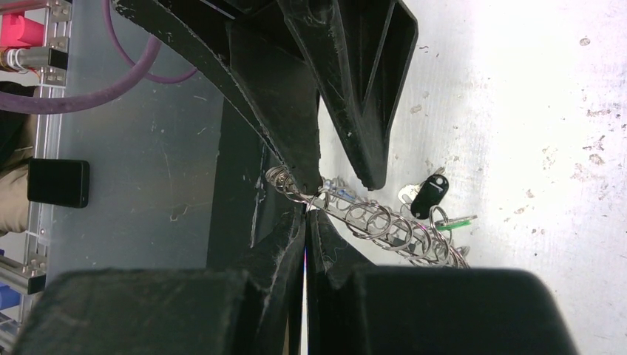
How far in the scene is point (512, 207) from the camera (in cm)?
28.8

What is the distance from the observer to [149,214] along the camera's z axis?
48.1 cm

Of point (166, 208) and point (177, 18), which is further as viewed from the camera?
point (166, 208)

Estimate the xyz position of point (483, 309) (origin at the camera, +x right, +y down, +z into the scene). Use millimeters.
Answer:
(17, 13, 32)

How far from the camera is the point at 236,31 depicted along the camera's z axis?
0.14 meters

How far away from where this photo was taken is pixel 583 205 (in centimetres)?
26.7

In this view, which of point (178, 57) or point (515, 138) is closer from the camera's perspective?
point (515, 138)

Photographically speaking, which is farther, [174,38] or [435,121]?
[435,121]

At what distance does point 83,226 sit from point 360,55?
59.7cm

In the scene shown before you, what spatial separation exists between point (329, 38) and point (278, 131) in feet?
0.17

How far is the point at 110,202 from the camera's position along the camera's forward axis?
51.8 centimetres

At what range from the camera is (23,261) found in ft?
2.07

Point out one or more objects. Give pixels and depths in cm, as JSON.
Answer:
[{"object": "green-headed key", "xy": [460, 222], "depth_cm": 30.6}]

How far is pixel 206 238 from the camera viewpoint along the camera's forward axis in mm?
435

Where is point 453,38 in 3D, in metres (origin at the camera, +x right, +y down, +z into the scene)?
(0.139, -0.135, 0.312)

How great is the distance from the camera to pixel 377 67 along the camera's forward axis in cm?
14.8

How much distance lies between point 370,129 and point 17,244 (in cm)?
81.4

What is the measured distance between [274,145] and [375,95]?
5.2 centimetres
